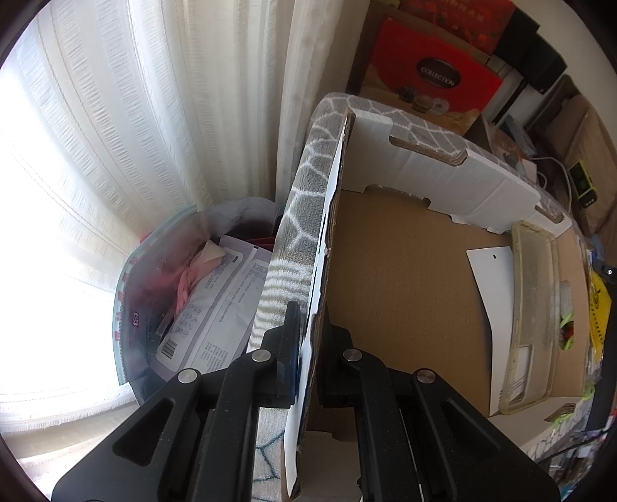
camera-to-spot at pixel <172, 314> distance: 0.37 meters
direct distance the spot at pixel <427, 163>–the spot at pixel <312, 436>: 0.17 meters
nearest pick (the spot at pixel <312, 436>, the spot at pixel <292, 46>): the spot at pixel <312, 436>
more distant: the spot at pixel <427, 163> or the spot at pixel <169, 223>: the spot at pixel <169, 223>
